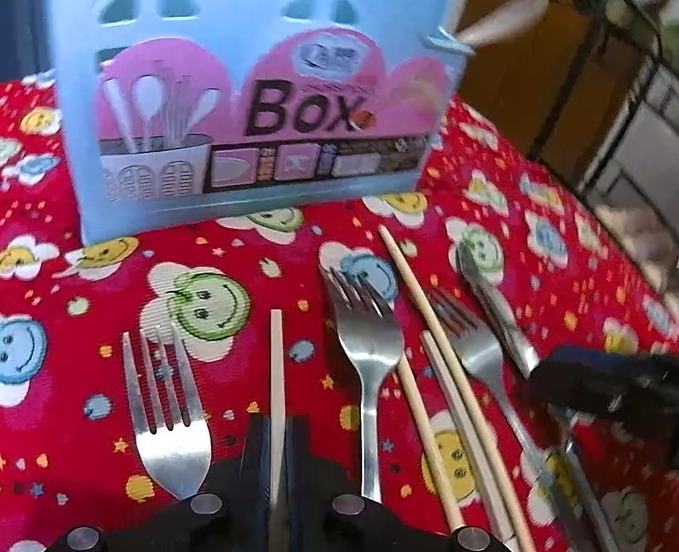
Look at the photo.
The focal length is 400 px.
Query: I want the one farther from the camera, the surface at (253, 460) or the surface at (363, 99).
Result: the surface at (363, 99)
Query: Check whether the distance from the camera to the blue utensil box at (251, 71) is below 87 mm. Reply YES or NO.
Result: NO
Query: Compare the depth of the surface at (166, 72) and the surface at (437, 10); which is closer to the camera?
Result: the surface at (166, 72)
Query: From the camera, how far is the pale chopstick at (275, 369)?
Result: about 131 mm
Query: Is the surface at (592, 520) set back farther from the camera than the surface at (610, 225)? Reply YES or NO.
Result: NO
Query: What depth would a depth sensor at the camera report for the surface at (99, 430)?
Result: about 103 mm
